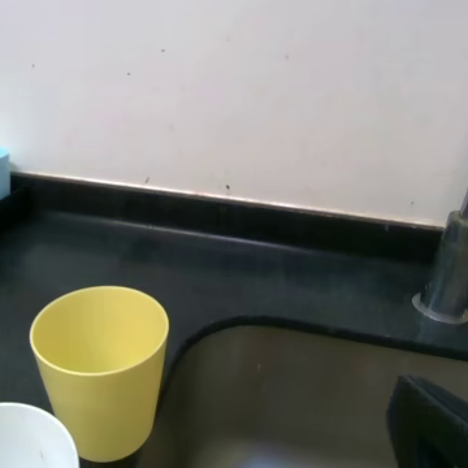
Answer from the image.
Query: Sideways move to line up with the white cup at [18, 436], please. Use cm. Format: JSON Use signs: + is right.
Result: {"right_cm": -9.2}
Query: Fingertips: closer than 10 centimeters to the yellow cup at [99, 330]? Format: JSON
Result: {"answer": false}
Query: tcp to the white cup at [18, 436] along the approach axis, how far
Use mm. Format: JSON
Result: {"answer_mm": 82}
